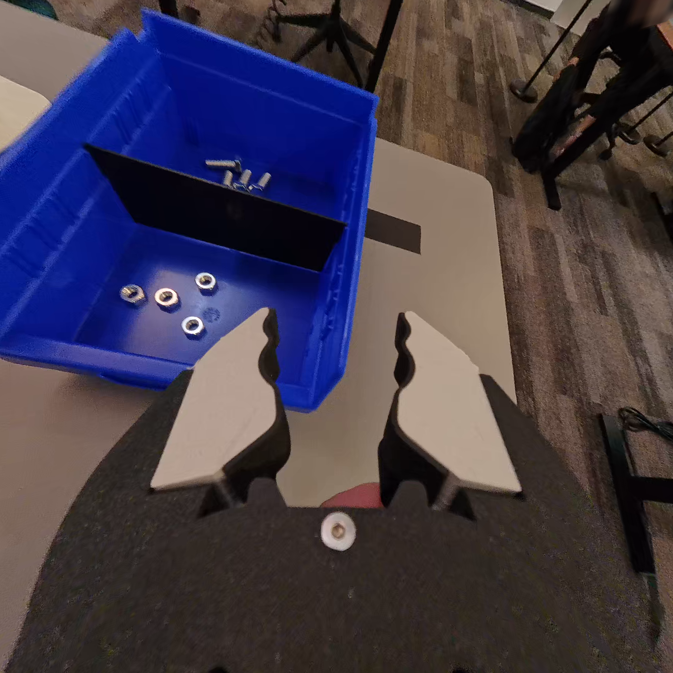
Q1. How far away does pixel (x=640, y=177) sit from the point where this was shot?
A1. Around 2204 mm.

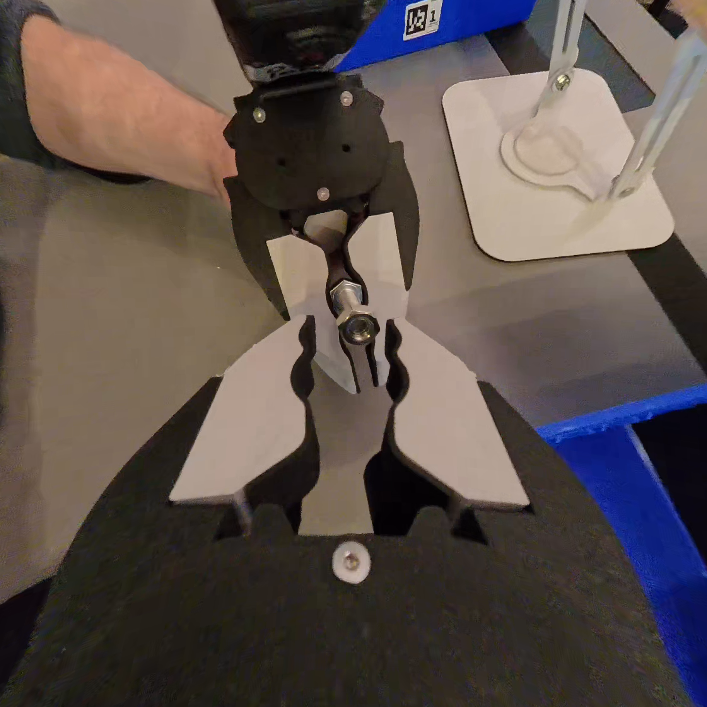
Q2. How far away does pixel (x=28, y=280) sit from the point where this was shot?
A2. Around 292 mm.

